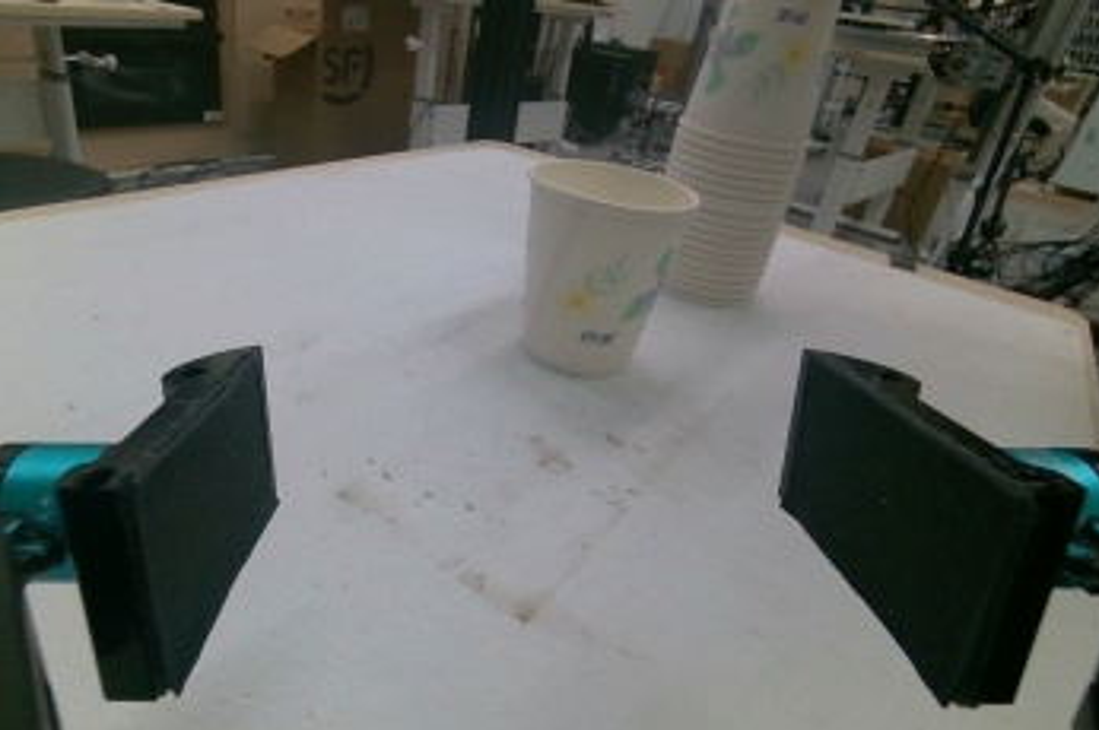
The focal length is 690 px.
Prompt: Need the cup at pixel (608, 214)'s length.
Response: About 9.9 centimeters

